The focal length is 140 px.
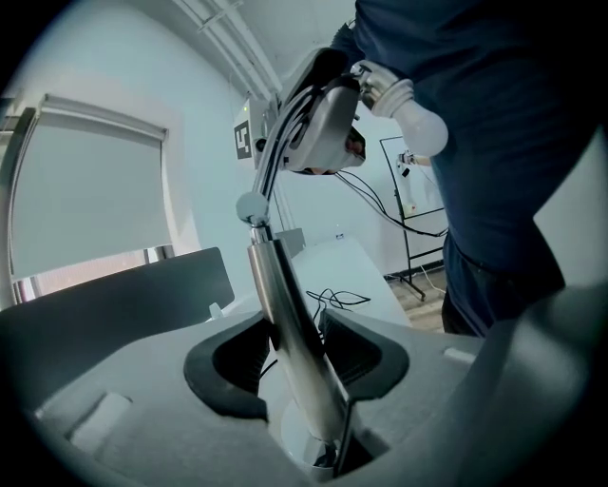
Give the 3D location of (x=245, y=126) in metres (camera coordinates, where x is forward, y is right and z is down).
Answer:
(0.157, -0.078, -0.156)

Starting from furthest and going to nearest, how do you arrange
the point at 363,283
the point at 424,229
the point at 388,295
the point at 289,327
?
1. the point at 424,229
2. the point at 363,283
3. the point at 388,295
4. the point at 289,327

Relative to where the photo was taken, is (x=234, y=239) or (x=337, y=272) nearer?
(x=337, y=272)

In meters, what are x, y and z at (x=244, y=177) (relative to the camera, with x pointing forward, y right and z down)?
(1.045, -0.463, -0.512)

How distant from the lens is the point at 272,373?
224 mm

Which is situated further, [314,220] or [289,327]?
[314,220]

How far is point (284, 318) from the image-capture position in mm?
80

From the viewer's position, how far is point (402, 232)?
1601 millimetres

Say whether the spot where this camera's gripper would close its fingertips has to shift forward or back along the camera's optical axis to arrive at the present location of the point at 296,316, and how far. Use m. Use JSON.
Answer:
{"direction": "back", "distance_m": 0.029}

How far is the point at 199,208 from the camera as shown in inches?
23.17

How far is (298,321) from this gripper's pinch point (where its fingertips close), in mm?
31

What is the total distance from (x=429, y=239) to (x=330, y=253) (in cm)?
149.7

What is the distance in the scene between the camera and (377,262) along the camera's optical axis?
5.595 ft

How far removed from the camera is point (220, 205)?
73.5 cm

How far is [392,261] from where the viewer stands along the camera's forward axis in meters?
1.663

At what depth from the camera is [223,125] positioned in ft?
2.858

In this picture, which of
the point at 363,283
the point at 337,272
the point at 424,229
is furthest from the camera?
the point at 424,229

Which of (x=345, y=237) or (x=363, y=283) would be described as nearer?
(x=363, y=283)

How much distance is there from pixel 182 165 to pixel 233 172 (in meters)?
0.411

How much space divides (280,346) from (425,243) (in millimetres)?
2155

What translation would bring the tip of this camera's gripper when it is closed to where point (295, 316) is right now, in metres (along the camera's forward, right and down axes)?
(-0.029, -0.012, -0.008)

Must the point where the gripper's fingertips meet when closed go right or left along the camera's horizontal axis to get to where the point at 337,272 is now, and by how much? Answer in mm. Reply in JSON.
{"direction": "right", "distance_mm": 157}

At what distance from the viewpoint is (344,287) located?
48.9 cm

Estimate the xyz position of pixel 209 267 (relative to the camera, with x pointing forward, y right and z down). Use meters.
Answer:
(0.481, -0.351, 0.099)

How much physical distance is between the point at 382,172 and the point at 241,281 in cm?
190.2

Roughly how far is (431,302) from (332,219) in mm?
1467

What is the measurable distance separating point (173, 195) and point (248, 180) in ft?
2.081
